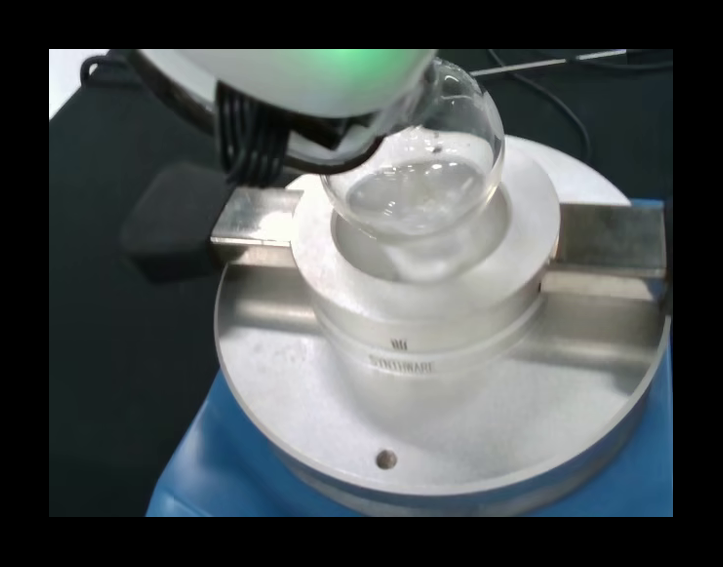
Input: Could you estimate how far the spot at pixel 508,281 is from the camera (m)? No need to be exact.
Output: 0.16 m
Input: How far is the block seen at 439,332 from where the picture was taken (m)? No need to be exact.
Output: 0.16 m
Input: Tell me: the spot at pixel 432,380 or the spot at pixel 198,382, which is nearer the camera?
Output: the spot at pixel 432,380
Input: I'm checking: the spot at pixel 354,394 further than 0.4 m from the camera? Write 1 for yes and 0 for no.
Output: 0
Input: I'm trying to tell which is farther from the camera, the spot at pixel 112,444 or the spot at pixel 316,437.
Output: the spot at pixel 112,444
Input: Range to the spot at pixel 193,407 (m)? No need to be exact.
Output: 0.28 m
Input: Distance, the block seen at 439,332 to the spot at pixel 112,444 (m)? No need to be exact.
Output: 0.18 m
